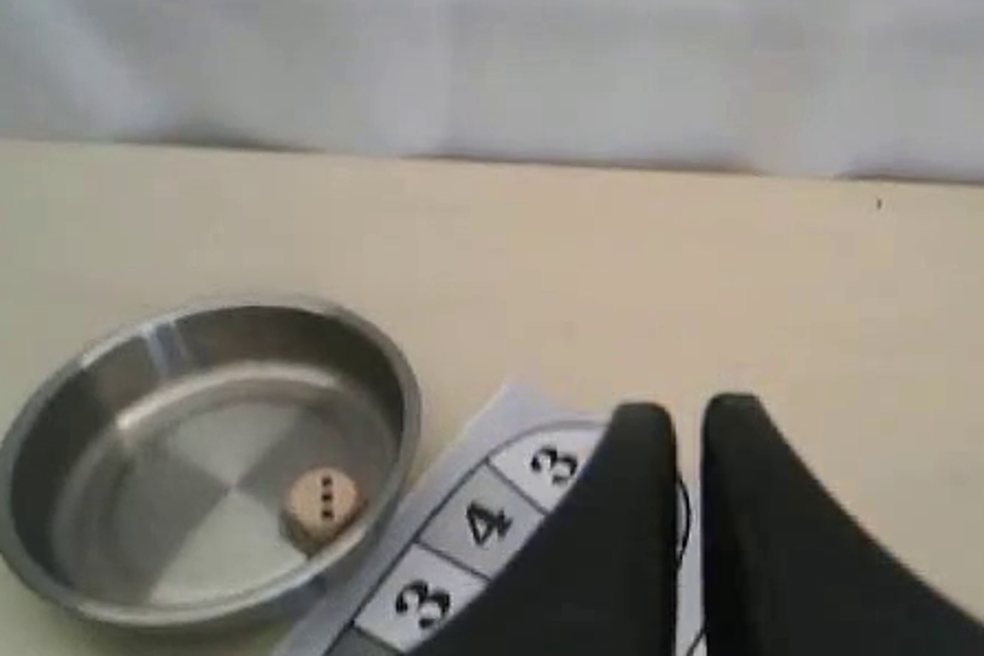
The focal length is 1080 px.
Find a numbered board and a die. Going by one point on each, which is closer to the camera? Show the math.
Numbered board: at (518, 456), depth ≈ 52.8 cm
Die: at (322, 500), depth ≈ 47.4 cm
Compare the depths: 47.4 < 52.8
Answer: die
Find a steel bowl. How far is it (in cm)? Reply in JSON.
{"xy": [146, 472], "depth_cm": 51.0}
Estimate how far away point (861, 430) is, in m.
0.547
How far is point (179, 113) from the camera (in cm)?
68.8
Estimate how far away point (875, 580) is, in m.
0.078
